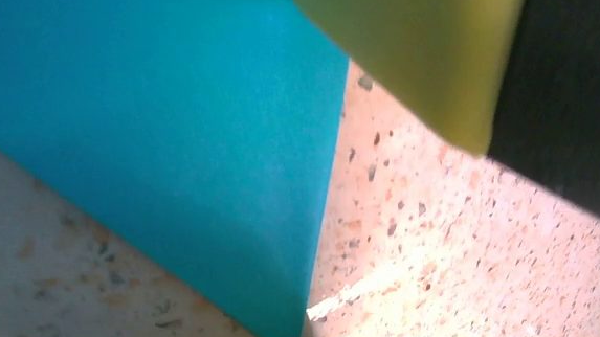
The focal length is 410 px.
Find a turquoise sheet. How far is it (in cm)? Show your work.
Position in the image: (169, 92)
Edge pixels: (4, 152), (332, 152)
Apparent size = 332 - 4 = 328 px
Actual size ≈ 4.9 cm
Distance from the camera = focal length · actual size / apparent size = 410 · 4.9 / 328 = 6.1 cm
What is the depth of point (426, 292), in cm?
11.1
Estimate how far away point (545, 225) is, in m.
0.14
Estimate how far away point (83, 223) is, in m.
0.06
